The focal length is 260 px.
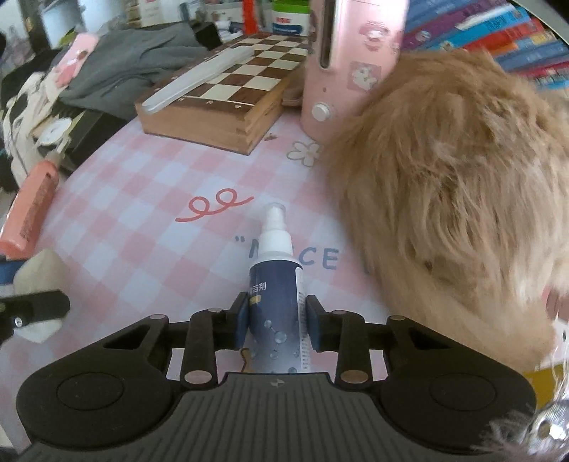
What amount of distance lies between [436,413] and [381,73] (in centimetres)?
22.3

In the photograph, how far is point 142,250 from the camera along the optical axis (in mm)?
189

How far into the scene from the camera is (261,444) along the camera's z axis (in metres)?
0.04

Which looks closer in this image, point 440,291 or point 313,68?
point 440,291

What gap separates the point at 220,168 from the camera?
23.3 cm

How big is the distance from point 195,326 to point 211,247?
0.375ft

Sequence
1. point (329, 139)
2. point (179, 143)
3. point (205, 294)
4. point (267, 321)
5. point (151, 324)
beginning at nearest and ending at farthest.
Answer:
point (151, 324) → point (267, 321) → point (205, 294) → point (329, 139) → point (179, 143)

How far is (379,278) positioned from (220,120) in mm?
183

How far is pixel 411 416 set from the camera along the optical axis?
1.61 inches

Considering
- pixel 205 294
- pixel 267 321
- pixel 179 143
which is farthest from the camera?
pixel 179 143

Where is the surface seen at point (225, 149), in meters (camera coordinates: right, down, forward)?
(-0.048, -0.085, 0.245)

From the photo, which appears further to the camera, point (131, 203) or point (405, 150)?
point (131, 203)

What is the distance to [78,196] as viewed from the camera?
0.22 meters

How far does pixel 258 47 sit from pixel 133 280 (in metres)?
0.33

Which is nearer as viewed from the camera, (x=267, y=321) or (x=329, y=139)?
(x=267, y=321)

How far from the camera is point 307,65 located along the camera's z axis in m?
0.21

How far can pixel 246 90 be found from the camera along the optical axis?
229mm

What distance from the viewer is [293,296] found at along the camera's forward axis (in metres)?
0.12

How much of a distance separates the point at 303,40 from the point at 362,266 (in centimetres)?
35.8

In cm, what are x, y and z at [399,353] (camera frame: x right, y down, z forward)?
(3.6, 3.4, 6.6)

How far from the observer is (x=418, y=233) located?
134mm

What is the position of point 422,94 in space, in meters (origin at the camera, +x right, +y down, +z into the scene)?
(0.101, -0.098, 0.143)

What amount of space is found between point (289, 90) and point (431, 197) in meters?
0.20
